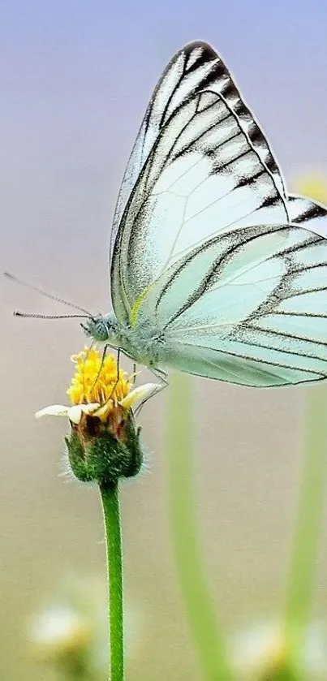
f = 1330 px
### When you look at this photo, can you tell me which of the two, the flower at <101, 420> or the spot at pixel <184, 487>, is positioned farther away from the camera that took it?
Of the flower at <101, 420> and the spot at pixel <184, 487>, the one farther from the camera is the spot at pixel <184, 487>.

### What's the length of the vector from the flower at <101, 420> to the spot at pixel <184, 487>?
The segment joining the flower at <101, 420> and the spot at pixel <184, 487> has a length of 4.2 cm.

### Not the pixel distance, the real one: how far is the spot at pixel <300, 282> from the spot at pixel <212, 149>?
The vector from the spot at pixel <300, 282> to the spot at pixel <212, 149> has a length of 1.8 cm.

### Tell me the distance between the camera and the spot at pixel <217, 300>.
The range from the camera to the spot at pixel <217, 300> is 15.2 cm.

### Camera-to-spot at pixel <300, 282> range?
In camera coordinates, the spot at pixel <300, 282> has a depth of 15.0 cm.

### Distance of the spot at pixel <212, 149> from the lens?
The estimated depth of the spot at pixel <212, 149> from the camera is 14.4 cm.

